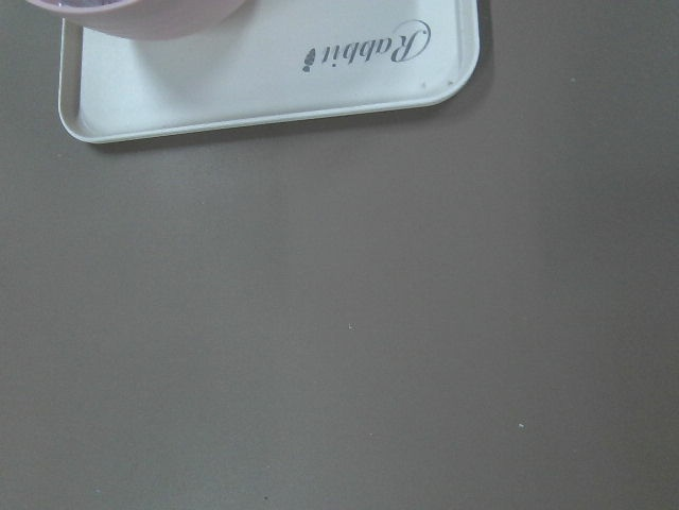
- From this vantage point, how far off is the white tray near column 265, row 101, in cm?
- 34.2 centimeters
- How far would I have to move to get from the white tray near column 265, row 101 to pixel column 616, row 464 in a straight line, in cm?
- 31.1 centimeters
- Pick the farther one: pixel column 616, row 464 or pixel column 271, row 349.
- Pixel column 271, row 349
